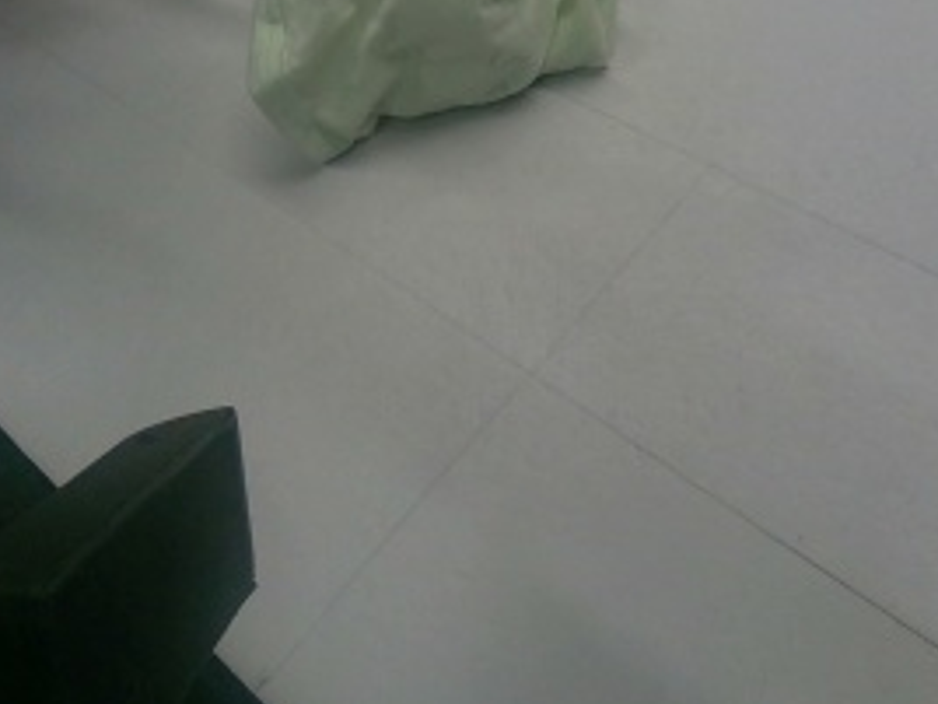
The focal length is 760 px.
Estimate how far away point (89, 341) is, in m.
0.242
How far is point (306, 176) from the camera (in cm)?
26.5
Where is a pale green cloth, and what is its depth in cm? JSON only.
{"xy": [379, 43], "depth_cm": 23.8}
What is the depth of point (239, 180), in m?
0.268
